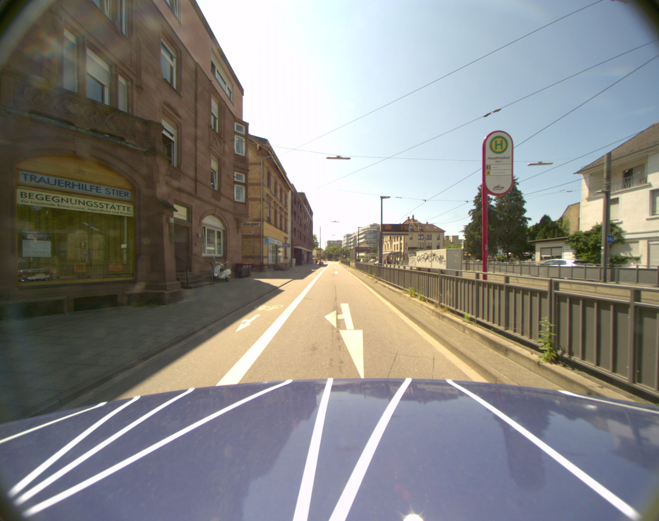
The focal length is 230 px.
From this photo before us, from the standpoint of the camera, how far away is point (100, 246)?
670 centimetres

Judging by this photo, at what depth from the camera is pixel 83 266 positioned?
6.48 metres

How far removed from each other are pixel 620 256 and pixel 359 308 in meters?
27.3

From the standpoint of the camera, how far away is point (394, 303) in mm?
7631

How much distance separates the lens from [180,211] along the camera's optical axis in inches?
433

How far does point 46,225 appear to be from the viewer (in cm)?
588

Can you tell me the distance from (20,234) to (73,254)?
0.96 m

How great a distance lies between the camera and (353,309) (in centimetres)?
744

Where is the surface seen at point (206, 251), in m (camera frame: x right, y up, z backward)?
(-7.22, 0.69, -13.42)

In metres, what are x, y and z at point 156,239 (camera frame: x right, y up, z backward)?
(-5.20, 0.72, -6.92)

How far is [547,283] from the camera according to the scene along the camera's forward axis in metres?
12.0

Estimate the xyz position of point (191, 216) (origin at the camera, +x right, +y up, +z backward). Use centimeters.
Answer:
(-697, 234, -1156)

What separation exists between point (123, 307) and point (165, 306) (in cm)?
95

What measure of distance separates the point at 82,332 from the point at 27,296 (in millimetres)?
2008

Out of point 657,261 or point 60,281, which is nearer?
point 60,281

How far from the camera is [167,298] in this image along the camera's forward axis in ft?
22.9

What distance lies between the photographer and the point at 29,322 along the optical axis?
514 cm

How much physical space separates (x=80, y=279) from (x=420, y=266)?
31.6 ft

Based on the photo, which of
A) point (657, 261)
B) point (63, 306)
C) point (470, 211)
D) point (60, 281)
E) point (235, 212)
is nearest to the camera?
point (63, 306)

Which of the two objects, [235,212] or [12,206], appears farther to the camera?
[235,212]

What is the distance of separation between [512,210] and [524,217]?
215 cm

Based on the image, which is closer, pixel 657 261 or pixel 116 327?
pixel 116 327

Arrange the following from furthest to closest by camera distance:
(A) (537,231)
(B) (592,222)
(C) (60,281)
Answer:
1. (A) (537,231)
2. (B) (592,222)
3. (C) (60,281)
